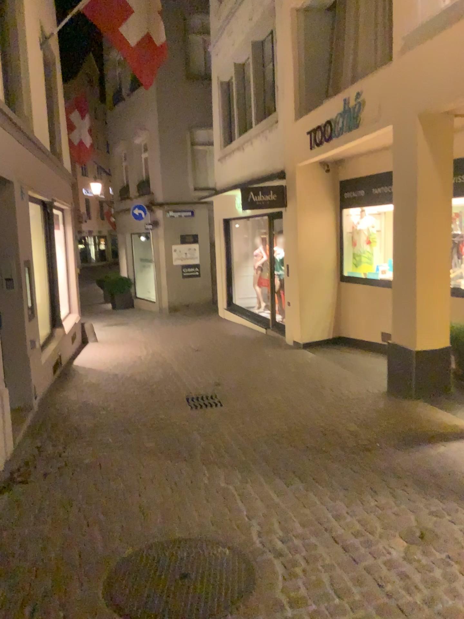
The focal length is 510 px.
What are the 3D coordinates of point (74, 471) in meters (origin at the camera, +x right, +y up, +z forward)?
(-1.14, -1.23, 3.74)

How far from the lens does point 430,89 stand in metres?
4.49

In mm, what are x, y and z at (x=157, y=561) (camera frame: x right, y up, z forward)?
(-373, -1303, 2598)

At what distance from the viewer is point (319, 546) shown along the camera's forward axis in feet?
8.77

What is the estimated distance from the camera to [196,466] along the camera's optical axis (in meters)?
3.80

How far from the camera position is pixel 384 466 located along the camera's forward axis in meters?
3.63

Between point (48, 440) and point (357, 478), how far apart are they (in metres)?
2.59

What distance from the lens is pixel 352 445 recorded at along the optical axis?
408 centimetres

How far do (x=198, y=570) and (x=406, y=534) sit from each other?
3.65ft

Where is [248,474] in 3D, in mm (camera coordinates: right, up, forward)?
(127, -1213, 3646)

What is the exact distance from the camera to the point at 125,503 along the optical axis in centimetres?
323

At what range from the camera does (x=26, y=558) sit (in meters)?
2.64

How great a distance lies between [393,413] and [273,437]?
121 centimetres

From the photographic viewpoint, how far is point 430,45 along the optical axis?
4379 mm

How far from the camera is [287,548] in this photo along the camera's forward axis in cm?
267
